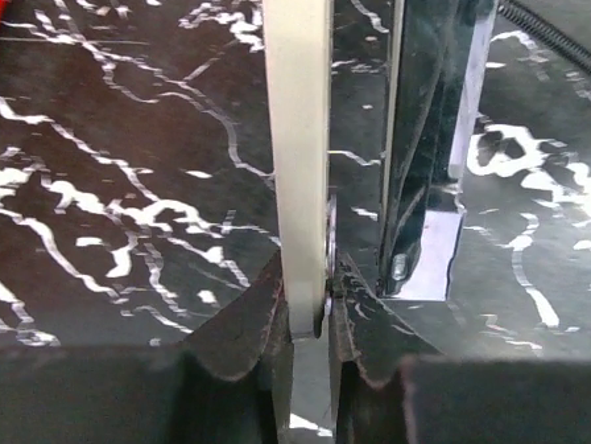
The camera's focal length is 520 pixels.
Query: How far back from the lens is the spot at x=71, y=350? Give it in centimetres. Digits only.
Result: 3.5
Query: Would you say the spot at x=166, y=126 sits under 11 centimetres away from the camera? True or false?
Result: False
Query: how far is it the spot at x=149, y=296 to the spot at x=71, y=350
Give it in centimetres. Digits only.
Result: 23.5
